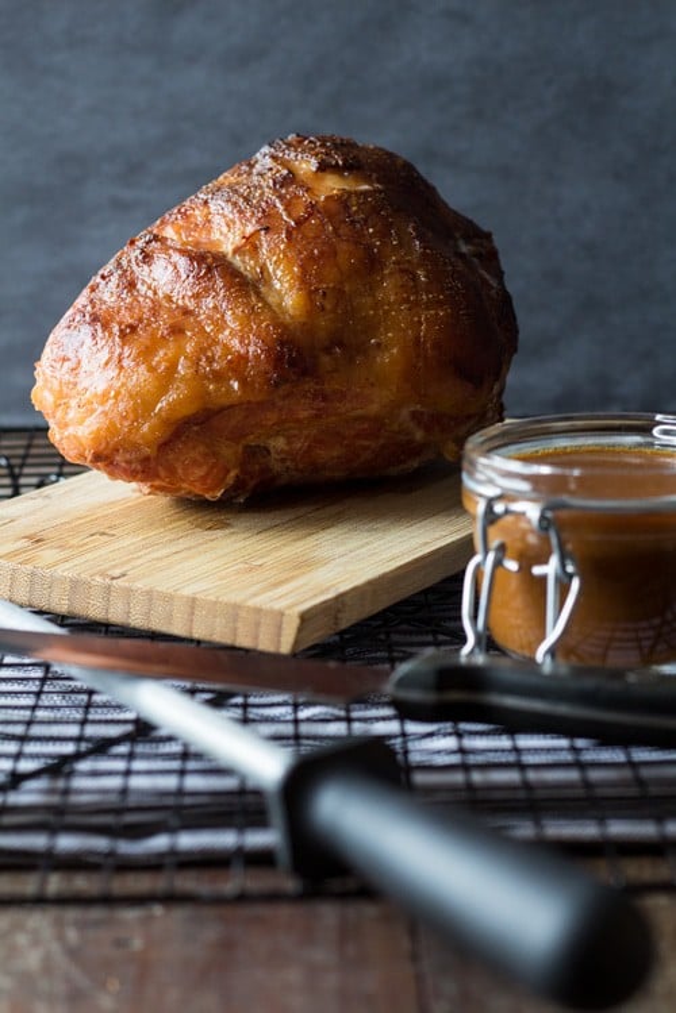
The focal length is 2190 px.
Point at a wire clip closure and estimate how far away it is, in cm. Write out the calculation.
Location: (499, 558)
Endpoints: (519, 501), (536, 661)
Span in pixels = sqrt((536 - 519)**2 + (661 - 501)**2) = 161 px
True span ~ 5.5 cm
Depth = focal length * true span / span in pixels = 2190 * 5.5 / 161 = 74.8 cm
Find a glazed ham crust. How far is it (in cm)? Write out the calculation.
Location: (284, 330)
Endpoints: (37, 403), (499, 269)
Span in pixels = sqrt((499 - 37)**2 + (403 - 269)**2) = 481 px
True span ~ 19.8 cm
Depth = focal length * true span / span in pixels = 2190 * 19.8 / 481 = 90.1 cm
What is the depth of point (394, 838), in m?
0.606
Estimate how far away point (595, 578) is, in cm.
74.7
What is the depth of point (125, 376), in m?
0.877
